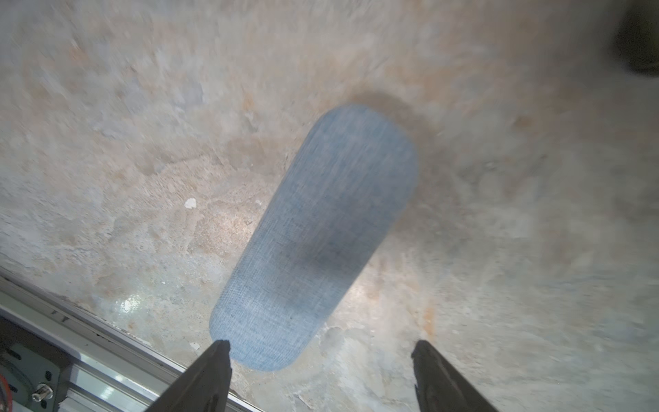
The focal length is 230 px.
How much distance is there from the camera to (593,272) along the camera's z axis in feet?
0.452

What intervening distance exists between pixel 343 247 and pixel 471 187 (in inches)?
3.40

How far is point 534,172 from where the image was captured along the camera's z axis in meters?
0.132

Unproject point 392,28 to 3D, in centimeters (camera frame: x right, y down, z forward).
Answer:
(4.0, -9.7, 12.8)

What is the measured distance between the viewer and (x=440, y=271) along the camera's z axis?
151 millimetres

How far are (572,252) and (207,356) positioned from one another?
0.657 ft

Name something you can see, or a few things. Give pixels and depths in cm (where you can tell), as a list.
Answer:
- light blue fabric glasses case (313, 231)
- marbled tabletop (142, 142): 16.3 cm

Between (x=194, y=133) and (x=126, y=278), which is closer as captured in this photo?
(x=194, y=133)

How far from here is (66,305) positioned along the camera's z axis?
202mm

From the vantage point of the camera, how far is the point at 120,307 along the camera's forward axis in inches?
7.65

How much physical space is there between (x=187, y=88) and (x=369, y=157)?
0.128 m

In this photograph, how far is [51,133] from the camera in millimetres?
171

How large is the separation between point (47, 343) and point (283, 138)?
27.5cm

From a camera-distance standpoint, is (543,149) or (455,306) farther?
(455,306)

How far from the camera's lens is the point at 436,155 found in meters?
0.137

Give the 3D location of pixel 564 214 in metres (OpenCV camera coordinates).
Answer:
(0.142, -0.001, 0.134)

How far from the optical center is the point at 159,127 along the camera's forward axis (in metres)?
0.159

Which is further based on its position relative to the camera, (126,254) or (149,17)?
(126,254)
